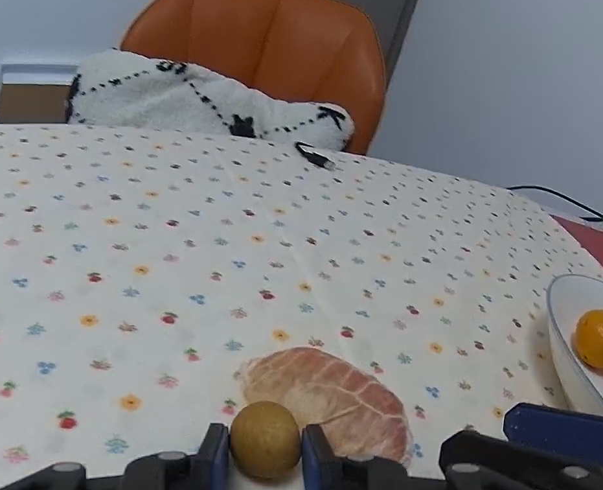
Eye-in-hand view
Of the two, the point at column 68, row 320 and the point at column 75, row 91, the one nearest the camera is the point at column 68, row 320.
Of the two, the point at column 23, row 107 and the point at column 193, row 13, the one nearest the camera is the point at column 193, row 13.
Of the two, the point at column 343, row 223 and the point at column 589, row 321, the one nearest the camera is the point at column 589, row 321.
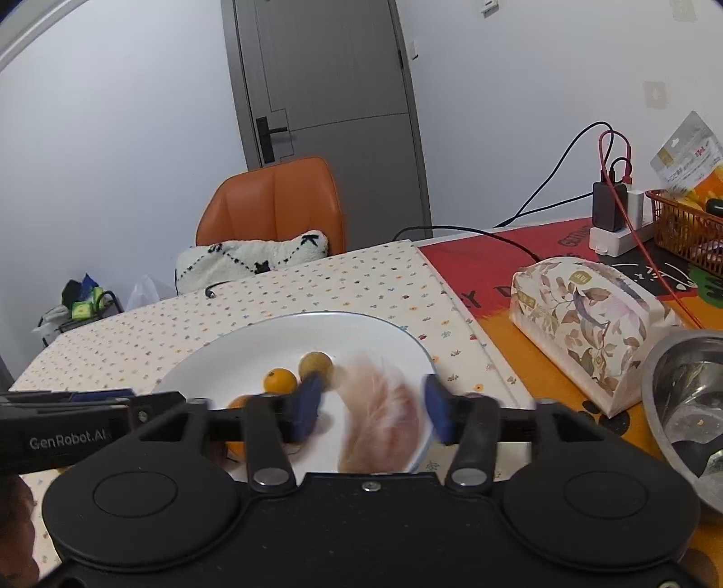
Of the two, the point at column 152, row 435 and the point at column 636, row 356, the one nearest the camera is the point at column 152, row 435.
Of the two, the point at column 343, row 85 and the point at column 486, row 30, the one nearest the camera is the point at column 486, row 30.
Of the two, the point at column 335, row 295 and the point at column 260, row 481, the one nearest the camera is the point at column 260, row 481.
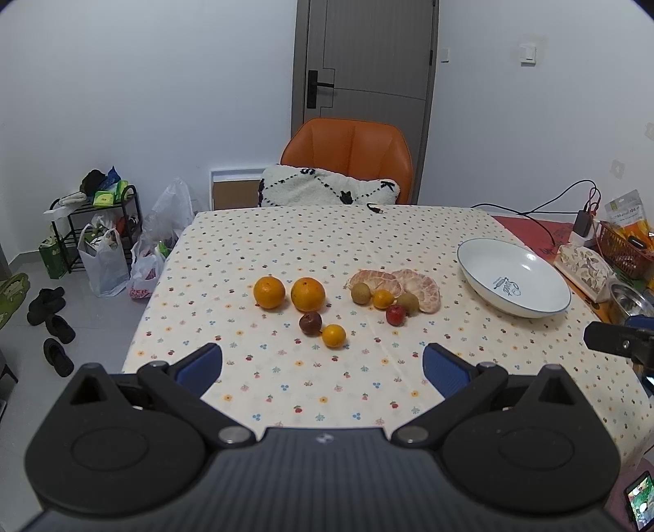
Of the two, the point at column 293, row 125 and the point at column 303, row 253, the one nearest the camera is the point at column 303, row 253.
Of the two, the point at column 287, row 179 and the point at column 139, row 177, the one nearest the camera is the point at column 287, row 179.
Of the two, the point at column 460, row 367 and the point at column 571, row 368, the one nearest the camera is the point at column 460, row 367.
